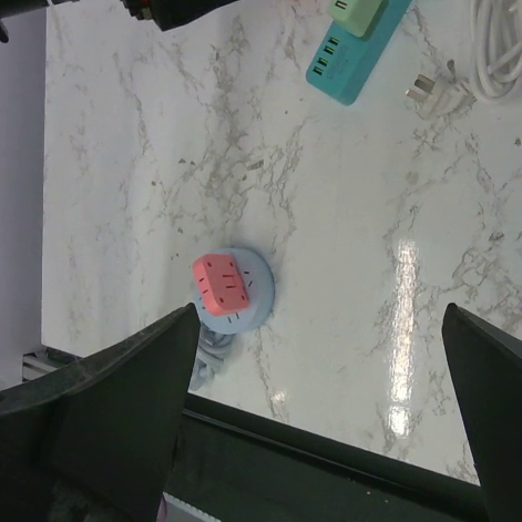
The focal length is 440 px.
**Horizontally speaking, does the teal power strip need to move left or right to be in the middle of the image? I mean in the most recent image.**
left

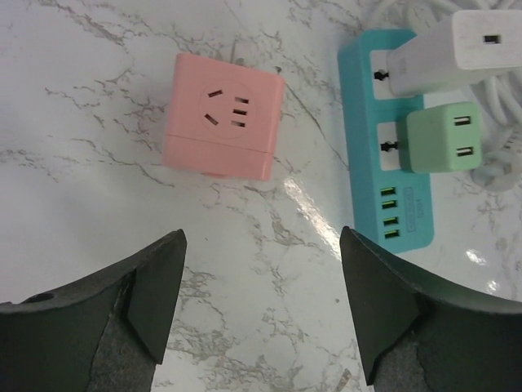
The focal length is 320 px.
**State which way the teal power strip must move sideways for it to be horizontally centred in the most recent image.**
left

